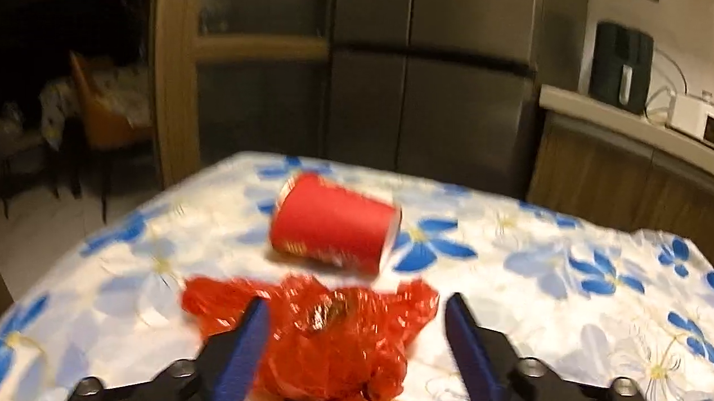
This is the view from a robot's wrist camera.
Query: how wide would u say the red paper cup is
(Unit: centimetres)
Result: Roughly 6.0 centimetres.
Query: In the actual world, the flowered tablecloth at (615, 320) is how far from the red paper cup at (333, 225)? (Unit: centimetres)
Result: Roughly 25.0 centimetres.
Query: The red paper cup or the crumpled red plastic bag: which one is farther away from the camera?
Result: The red paper cup.
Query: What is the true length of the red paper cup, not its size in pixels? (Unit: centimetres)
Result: Roughly 8.9 centimetres.
